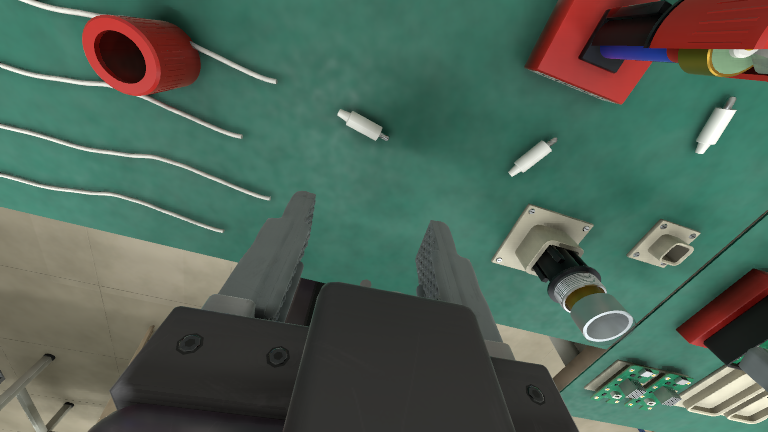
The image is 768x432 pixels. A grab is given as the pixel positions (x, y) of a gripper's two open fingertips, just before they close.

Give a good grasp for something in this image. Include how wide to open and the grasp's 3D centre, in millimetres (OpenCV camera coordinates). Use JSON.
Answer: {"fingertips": [[356, 142], [374, 105]], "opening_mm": 34, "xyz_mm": [-16, -77, 244]}

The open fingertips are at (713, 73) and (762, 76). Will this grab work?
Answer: No

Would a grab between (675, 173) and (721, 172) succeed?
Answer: No

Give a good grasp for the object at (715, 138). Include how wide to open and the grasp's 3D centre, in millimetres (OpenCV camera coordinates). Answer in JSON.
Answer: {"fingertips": [[686, 123], [732, 124]], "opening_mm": 40, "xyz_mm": [275, -78, 245]}

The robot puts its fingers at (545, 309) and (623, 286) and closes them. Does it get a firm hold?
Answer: Yes

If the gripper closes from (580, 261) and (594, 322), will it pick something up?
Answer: Yes

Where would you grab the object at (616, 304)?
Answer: [[549, 311], [616, 277]]

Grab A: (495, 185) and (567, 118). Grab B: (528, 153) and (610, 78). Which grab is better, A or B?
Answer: A

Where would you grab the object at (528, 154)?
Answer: [[519, 141], [539, 166]]

